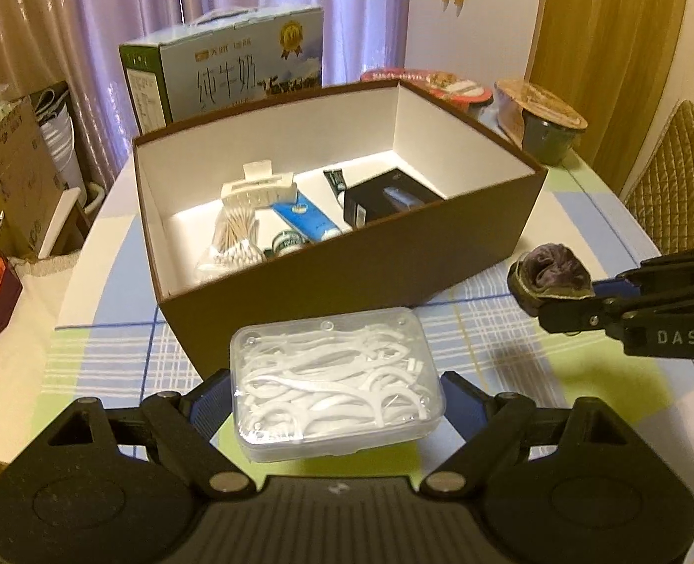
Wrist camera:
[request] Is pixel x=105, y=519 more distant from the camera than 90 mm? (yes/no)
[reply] No
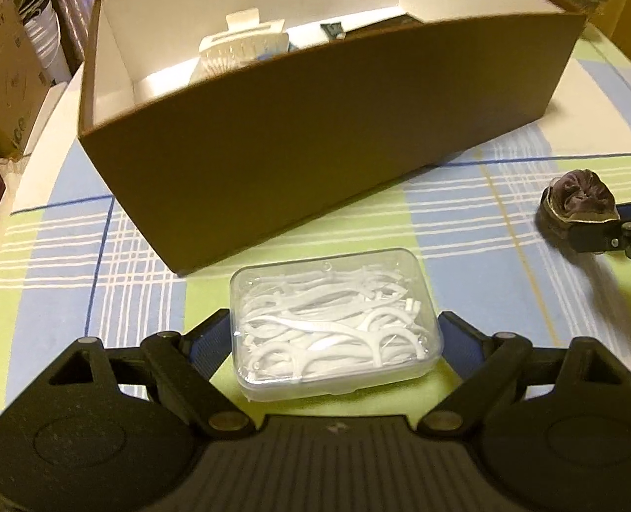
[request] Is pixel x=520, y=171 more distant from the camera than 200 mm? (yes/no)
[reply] Yes
